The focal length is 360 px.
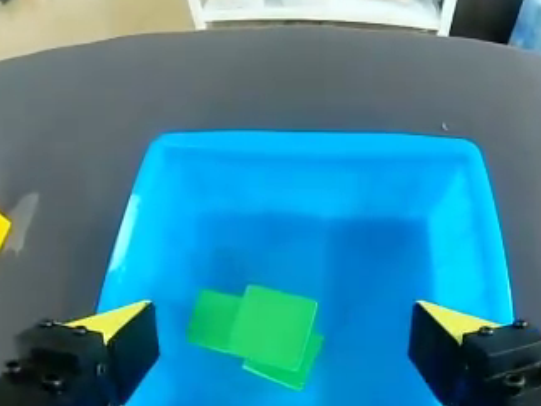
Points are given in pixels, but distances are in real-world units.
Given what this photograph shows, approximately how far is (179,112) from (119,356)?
237 mm

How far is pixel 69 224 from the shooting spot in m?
0.247

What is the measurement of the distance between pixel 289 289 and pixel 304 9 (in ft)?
4.584

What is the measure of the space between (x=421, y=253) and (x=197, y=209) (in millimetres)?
139

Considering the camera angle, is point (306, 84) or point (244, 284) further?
point (306, 84)

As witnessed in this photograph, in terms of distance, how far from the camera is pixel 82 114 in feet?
1.016

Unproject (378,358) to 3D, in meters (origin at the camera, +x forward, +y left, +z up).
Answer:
(0.173, -0.057, -0.086)

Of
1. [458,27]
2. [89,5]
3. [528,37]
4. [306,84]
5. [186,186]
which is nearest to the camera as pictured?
[186,186]

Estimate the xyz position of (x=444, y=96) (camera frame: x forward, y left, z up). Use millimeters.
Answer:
(263, -147, 90)

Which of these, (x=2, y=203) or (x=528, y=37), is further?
(x=528, y=37)

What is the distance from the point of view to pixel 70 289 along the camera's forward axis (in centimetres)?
22.0

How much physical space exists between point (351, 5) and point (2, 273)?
1476 mm

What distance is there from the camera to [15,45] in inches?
75.99

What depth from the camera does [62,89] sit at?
0.341 metres

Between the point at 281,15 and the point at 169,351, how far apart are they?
1448 mm

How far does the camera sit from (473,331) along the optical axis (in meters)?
0.082

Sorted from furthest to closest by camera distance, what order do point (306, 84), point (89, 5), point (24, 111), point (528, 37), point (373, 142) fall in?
point (89, 5)
point (528, 37)
point (24, 111)
point (306, 84)
point (373, 142)

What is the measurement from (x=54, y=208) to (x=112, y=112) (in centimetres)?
10.5

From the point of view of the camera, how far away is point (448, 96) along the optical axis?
0.863 feet

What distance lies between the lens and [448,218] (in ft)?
0.577

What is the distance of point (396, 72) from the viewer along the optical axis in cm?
28.3

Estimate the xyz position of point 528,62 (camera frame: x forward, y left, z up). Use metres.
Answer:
(0.277, -0.270, 0.146)
